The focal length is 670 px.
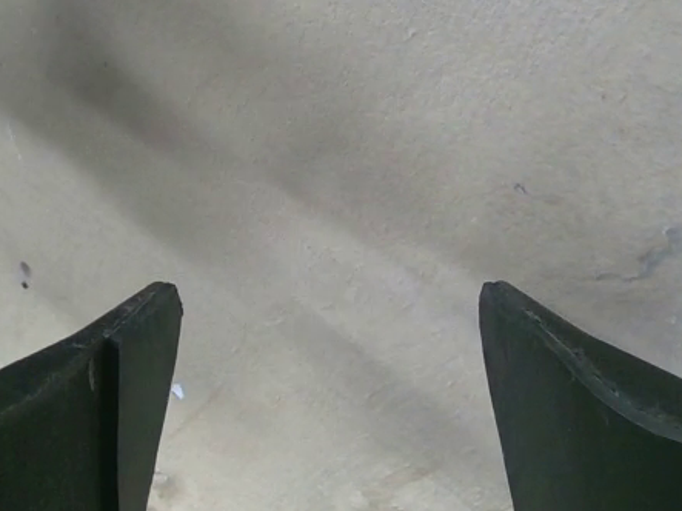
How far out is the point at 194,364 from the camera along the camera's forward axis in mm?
226

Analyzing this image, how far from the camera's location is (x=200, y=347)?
0.222 m

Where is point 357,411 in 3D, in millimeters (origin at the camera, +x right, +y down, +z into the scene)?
(5, 47, 205)

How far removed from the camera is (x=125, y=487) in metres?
0.112

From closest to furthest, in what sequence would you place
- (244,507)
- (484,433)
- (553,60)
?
(553,60) → (484,433) → (244,507)

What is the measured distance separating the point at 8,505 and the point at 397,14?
12.8 centimetres

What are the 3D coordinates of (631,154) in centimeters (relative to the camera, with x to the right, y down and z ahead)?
(6.4, -2.2, 14.7)

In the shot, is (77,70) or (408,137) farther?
(77,70)

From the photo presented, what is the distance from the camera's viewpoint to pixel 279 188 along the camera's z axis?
0.614 feet

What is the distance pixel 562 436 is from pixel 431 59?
0.307 ft

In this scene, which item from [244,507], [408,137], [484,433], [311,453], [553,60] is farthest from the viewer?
[244,507]

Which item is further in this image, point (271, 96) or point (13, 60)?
point (13, 60)

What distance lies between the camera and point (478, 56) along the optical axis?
0.498 feet

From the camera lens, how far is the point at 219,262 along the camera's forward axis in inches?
8.09

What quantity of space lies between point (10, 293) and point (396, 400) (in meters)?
0.155

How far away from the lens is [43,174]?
0.223 meters

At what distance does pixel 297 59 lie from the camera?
0.170 m

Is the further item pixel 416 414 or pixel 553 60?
pixel 416 414

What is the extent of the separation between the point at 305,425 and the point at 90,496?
12.4cm

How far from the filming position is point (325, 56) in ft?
0.548

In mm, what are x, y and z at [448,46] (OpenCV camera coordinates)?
(25, -49, 154)

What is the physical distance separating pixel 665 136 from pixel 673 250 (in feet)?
0.086
